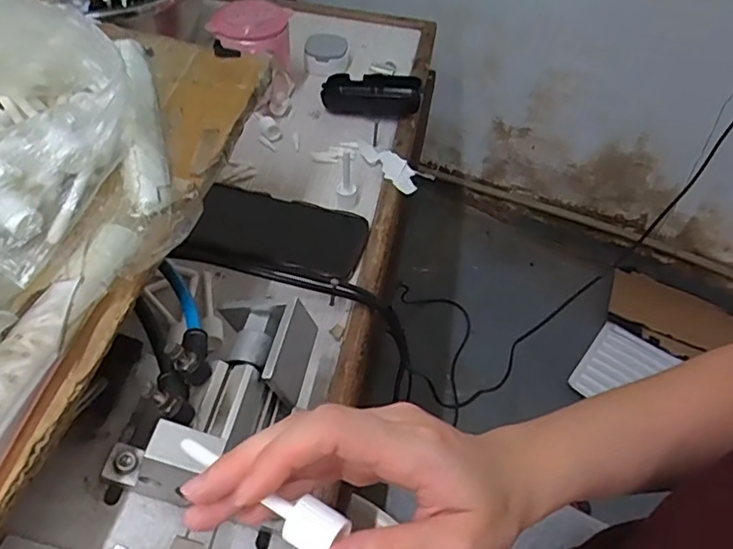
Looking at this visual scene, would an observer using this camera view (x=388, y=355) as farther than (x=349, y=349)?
Yes

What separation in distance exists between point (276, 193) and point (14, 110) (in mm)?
244

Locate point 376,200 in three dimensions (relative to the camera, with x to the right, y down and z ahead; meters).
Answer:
(0.010, -0.075, 0.579)

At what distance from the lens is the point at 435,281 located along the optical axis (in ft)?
4.99

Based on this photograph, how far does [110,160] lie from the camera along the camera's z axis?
0.36 metres

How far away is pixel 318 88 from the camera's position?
0.66 m

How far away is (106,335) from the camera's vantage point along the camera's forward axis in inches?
11.56

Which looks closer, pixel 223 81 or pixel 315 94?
pixel 223 81

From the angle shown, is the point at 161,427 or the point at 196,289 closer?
the point at 161,427

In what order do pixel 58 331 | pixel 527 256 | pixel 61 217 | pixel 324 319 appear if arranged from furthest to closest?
pixel 527 256 > pixel 324 319 > pixel 61 217 > pixel 58 331

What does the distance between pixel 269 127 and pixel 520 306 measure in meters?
0.96

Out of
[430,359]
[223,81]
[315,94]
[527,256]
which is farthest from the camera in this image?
[527,256]

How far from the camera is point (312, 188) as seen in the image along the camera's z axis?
1.894 ft

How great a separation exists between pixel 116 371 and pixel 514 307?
3.919ft

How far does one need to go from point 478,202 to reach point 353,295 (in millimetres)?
1303

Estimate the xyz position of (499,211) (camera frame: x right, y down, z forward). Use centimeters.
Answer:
(39.1, -18.4, 168.4)

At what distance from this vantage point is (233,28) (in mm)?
610

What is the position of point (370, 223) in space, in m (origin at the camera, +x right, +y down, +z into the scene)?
(0.004, -0.050, 0.555)

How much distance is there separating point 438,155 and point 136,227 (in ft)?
4.73

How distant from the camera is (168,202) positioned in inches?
13.24

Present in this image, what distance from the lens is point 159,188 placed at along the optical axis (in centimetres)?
33.9

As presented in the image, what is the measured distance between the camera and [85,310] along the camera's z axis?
288 mm

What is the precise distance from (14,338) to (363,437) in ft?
0.57
